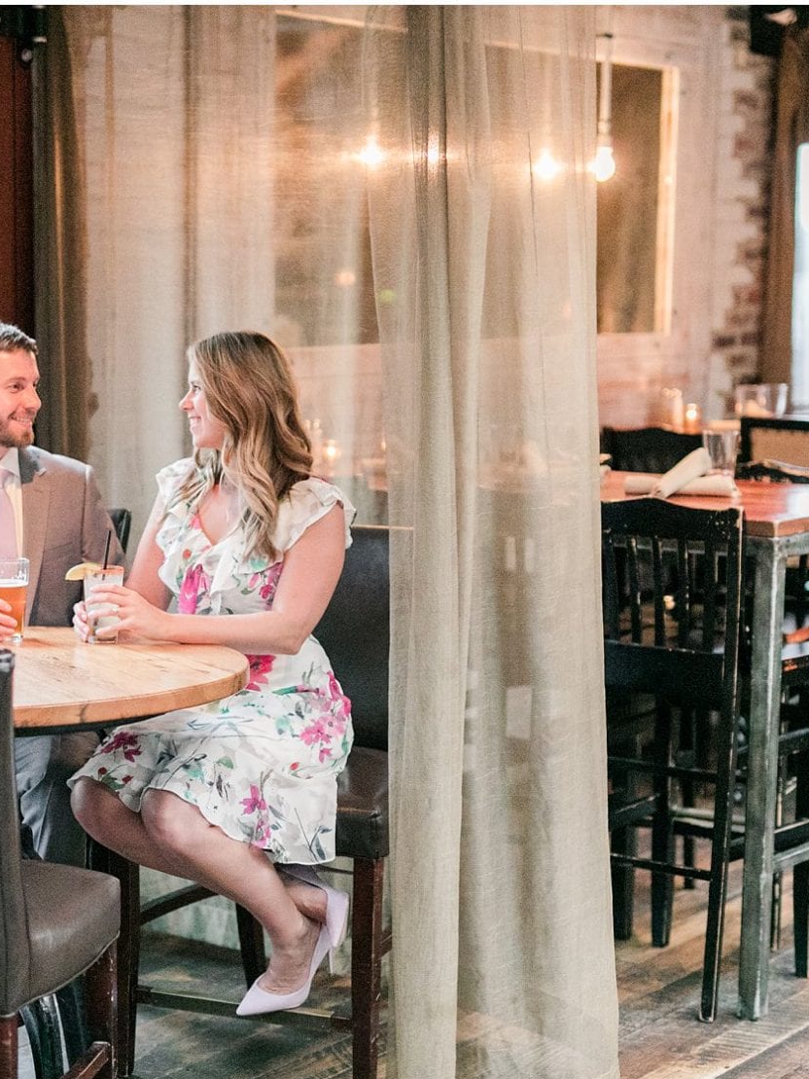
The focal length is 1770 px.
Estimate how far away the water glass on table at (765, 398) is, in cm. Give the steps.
Edges: (734, 399), (789, 399)
True span ≈ 19.6 cm
Span in pixels = 789 - 734 = 55 px
Depth = focal length × true span / span in pixels = 1770 × 19.6 / 55 = 630.8 cm
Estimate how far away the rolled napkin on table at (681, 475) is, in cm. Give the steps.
Edges: (622, 481), (733, 478)
True span ≈ 25.4 cm
Span in pixels = √((733 - 622)² + (481 - 478)²) = 111 px
Depth = focal length × true span / span in pixels = 1770 × 25.4 / 111 = 405.0 cm
